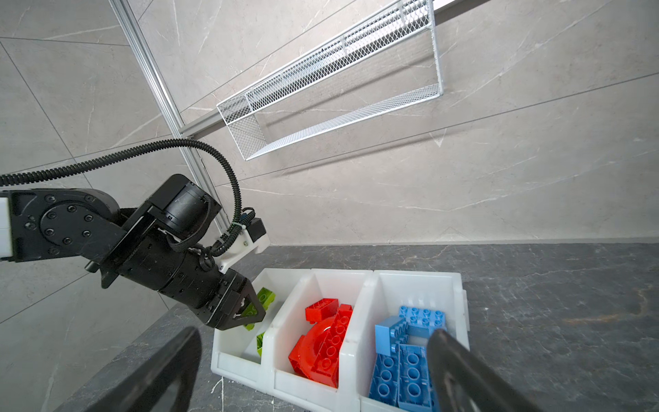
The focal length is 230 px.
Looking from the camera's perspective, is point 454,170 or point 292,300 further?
point 454,170

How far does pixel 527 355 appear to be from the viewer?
0.903 feet

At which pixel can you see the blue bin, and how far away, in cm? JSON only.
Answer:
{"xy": [420, 285], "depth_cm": 33.4}

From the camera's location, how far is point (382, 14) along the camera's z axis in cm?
33.3

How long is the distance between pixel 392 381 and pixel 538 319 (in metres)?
0.214

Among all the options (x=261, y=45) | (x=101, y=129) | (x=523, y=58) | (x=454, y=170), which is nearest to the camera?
(x=523, y=58)

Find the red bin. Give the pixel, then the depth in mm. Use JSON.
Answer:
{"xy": [335, 285], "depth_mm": 411}

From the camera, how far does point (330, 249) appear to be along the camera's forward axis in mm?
631

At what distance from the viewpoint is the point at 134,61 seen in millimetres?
711

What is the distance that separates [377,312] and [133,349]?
0.582 metres

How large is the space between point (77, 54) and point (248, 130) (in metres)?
0.497

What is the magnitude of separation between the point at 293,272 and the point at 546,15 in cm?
54.4

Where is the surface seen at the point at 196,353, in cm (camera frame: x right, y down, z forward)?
(-4.6, 5.3, 8.9)

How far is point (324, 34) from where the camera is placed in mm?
474

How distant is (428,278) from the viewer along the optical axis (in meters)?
0.326

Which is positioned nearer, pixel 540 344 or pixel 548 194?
pixel 540 344

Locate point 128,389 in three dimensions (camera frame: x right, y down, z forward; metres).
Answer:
(-0.051, 0.047, 0.063)

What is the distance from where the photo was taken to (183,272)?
0.937 feet

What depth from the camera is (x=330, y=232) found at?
2.224 ft
